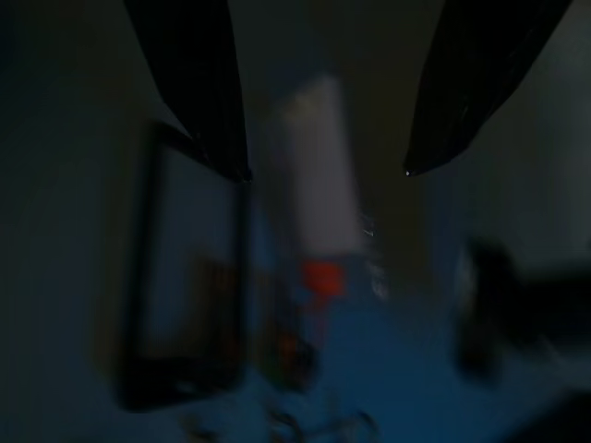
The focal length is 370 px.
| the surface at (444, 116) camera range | 8.2 cm |
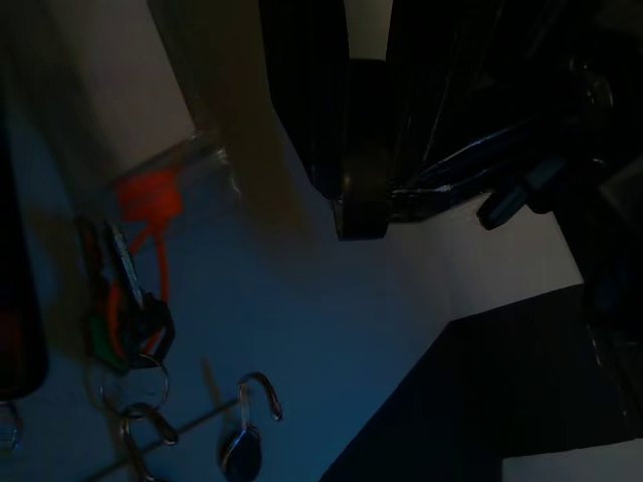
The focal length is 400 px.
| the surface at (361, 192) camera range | 8.3 cm |
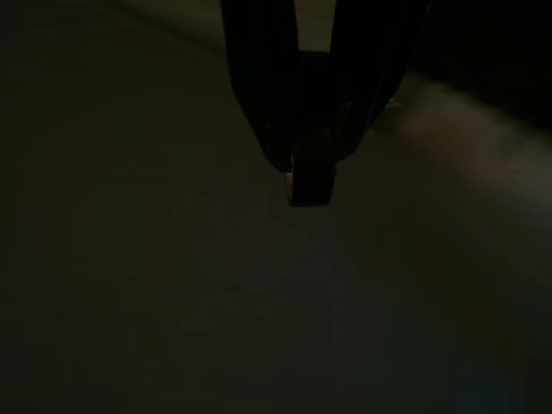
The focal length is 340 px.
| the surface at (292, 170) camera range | 9.0 cm |
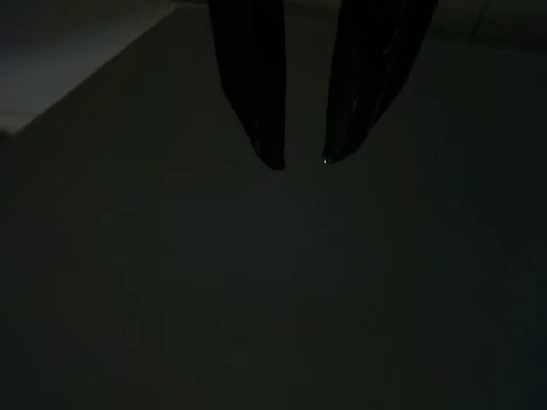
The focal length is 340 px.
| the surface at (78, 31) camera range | 82.9 cm |
